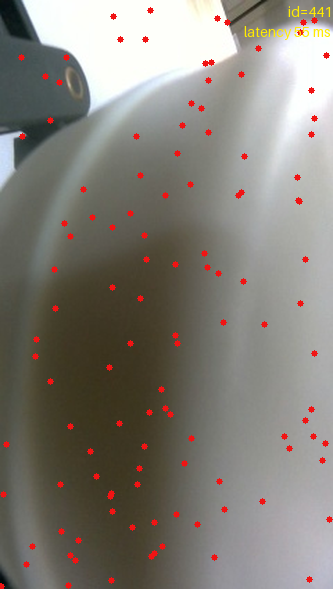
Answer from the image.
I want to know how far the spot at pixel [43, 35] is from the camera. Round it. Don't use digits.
Twelve centimetres.
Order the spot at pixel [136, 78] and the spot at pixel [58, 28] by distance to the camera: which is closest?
The spot at pixel [58, 28].
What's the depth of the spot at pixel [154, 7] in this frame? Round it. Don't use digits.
Seventeen centimetres.
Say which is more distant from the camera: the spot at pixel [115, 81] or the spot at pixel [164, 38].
The spot at pixel [164, 38].
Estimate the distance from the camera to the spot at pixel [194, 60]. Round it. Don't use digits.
Twenty centimetres.
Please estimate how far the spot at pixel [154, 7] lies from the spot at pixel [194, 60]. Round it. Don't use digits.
Four centimetres.
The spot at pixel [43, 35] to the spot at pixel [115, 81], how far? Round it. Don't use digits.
Four centimetres.
